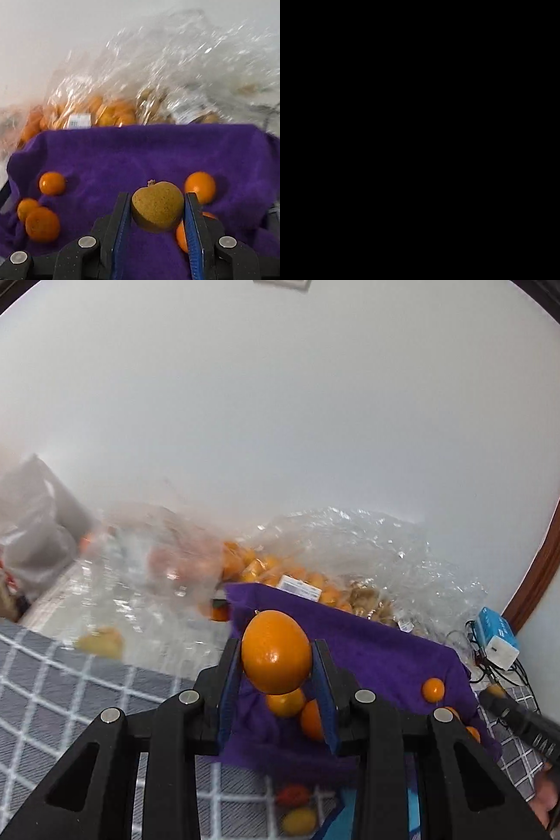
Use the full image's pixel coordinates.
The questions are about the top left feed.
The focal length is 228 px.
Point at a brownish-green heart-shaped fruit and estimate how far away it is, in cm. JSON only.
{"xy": [157, 210], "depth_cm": 10.5}
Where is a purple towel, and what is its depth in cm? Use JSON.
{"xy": [138, 155], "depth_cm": 29.8}
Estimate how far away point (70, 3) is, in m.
0.335
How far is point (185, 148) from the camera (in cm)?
27.8
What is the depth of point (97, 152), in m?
0.318
